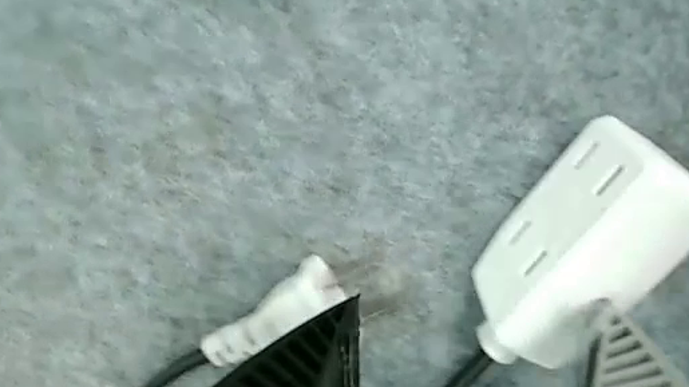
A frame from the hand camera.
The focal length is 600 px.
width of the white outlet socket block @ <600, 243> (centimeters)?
3.3 cm.

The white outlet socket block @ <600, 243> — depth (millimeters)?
115 mm.

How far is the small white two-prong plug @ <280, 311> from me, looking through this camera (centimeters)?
14.7 cm.

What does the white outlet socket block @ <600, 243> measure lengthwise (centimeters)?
5.1 cm.

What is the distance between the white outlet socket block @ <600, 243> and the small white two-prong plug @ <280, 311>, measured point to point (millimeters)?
75 mm.

